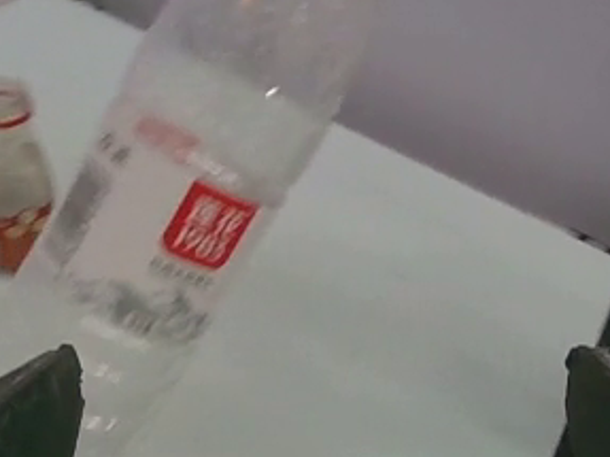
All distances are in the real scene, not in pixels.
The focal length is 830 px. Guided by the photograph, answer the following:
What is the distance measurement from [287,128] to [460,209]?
22.97 inches

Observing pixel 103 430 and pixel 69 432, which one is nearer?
pixel 69 432

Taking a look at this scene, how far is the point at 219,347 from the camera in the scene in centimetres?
61.4

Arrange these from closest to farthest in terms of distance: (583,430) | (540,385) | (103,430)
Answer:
(583,430)
(103,430)
(540,385)

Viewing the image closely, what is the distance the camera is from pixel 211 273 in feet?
0.828

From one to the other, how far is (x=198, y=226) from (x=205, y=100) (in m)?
0.036

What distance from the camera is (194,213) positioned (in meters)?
0.239

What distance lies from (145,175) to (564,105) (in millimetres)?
671

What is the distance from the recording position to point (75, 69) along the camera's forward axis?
855mm

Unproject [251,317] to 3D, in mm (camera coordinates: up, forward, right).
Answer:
(-69, 643, -41)

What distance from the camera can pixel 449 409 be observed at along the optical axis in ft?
2.009

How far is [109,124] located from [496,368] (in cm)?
48.1

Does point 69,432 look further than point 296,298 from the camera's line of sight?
No

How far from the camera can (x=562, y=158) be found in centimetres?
85.3

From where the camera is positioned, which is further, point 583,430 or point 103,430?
point 103,430

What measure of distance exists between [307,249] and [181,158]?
484 millimetres

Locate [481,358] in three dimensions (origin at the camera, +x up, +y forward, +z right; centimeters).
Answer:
(-10.4, 66.0, 14.2)

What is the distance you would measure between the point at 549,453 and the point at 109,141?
0.470m

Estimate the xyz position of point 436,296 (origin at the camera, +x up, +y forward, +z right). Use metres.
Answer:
(-0.058, 0.704, 0.113)

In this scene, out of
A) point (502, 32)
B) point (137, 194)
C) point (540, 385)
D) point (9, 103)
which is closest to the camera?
point (137, 194)

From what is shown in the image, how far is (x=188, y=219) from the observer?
0.239 metres

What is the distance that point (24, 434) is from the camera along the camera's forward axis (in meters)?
0.123

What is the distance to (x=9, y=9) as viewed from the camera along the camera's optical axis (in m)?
0.917
